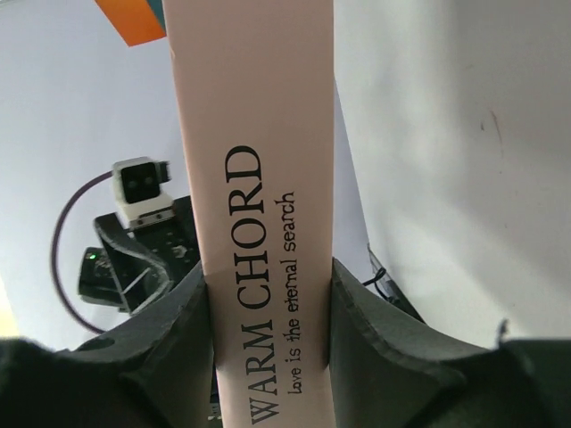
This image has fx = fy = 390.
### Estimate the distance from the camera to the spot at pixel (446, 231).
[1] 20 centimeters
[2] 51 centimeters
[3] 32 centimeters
3

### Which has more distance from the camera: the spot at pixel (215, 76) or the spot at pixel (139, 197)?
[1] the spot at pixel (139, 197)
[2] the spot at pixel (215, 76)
1

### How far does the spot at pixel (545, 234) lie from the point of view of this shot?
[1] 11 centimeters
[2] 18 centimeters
2

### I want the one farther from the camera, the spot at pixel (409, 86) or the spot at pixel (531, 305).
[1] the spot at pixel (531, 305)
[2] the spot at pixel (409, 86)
2

